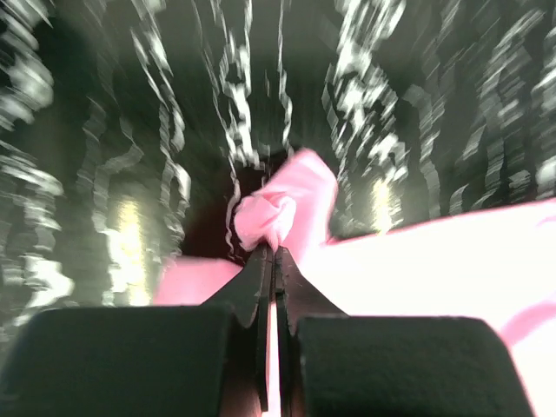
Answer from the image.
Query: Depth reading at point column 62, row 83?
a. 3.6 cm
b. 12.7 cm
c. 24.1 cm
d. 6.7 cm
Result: c.
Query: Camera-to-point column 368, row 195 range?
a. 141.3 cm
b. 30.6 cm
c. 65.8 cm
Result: b.
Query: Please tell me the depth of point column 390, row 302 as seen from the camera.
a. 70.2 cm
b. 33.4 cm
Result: b.
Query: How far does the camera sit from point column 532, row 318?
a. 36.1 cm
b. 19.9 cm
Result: a.
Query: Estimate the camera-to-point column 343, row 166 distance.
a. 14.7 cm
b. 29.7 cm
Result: b.
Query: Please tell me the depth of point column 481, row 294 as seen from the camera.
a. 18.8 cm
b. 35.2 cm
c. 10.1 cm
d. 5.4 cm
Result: b.
